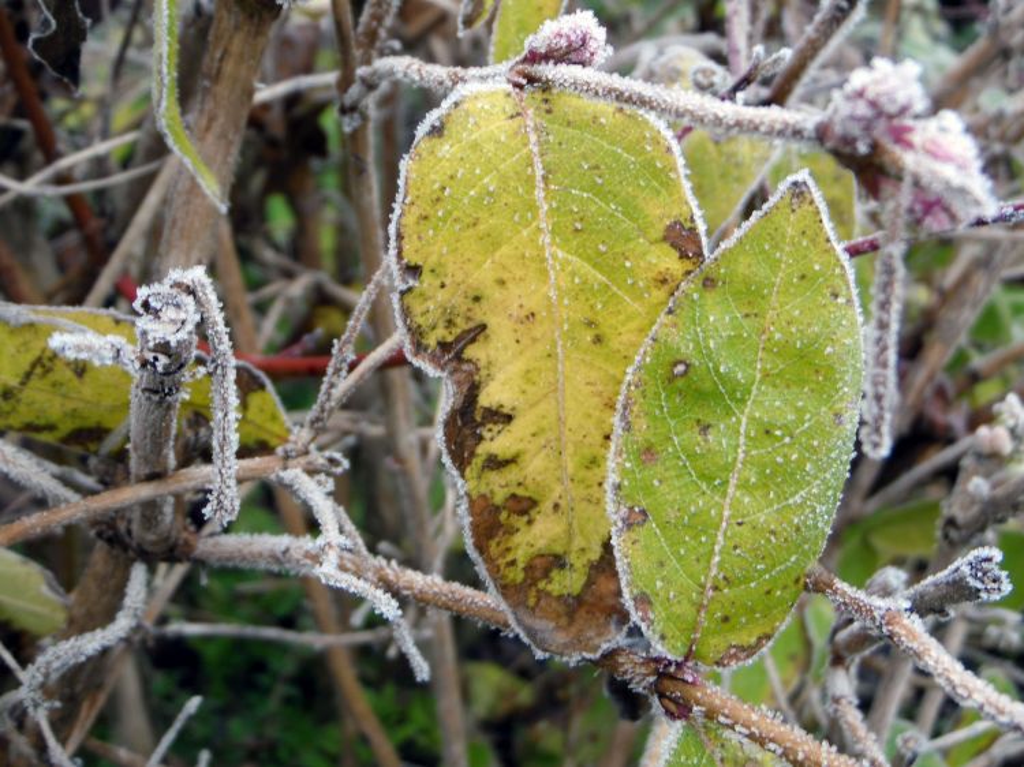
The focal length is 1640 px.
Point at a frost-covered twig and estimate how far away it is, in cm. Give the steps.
Location: (157, 403)
Opposite edges: (149, 550), (174, 275)
Apparent size = sqrt((174 - 149)**2 + (550 - 275)**2) = 276 px
Real size ~ 3.0 cm
Distance from the camera = focal length * real size / apparent size = 1640 * 3.0 / 276 = 17.8 cm
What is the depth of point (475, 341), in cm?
16.9
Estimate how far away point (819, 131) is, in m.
0.152
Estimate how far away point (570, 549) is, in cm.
17.0
